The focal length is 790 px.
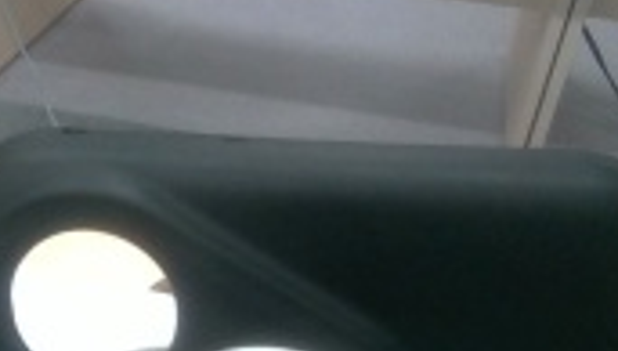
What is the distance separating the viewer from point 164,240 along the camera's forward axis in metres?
0.078

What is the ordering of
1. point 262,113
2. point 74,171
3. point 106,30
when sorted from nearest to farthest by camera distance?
1. point 74,171
2. point 262,113
3. point 106,30

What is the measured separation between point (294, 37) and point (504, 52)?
20.80 inches

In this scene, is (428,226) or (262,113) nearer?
(428,226)

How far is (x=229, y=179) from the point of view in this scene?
7.9 cm

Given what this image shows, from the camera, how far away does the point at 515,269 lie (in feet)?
0.268

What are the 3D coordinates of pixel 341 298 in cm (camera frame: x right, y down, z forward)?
(0.3, 1.3, 8.1)

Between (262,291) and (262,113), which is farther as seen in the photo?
(262,113)

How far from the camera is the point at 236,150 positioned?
0.080m

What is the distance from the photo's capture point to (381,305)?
0.081m

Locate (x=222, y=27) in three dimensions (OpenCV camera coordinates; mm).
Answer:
(-230, -378, 2070)

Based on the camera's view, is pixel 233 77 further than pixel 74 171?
Yes

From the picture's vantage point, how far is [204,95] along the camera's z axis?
1772mm

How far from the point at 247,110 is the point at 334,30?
48.3cm

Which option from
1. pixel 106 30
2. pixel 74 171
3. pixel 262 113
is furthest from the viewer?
pixel 106 30

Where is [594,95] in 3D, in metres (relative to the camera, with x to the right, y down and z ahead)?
(0.600, -0.163, 1.786)

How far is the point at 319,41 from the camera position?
2.058 metres

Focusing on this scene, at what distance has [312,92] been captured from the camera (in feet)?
6.014

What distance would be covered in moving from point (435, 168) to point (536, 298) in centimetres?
1.7

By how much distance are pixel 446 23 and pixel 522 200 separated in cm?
218.9

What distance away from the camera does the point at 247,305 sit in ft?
0.260
